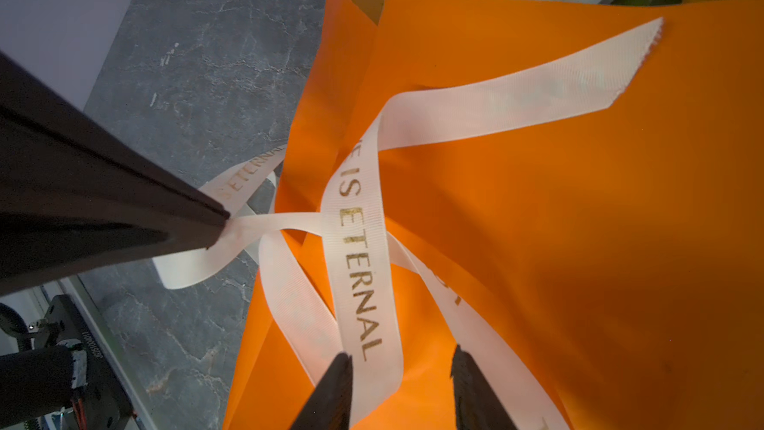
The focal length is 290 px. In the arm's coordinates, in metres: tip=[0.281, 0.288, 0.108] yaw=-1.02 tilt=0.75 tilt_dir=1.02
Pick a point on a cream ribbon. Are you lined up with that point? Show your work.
Cream ribbon: at (355, 259)
Spot straight below the gripper: (437, 336)
Gap right in the image ≈ -0.023 m
Gap up in the image ≈ 0.033 m
Image right, in the arm's axes = (cos(yaw), sin(yaw)) = (cos(-1.02), sin(-1.02)) = (0.523, -0.852)
Image up, in the arm's axes = (-sin(yaw), cos(yaw)) = (0.852, 0.523)
Move = gap right * image right + gap up * image up = -0.023 * (0.523, -0.852) + 0.033 * (0.852, 0.523) = (0.016, 0.037) m
New position = tip + move = (0.281, 0.288) + (0.016, 0.037) = (0.297, 0.325) m
Length of the move = sqrt(0.016^2 + 0.037^2) = 0.040 m
Lined up (within 0.02 m)? 0.040 >= 0.02, so no
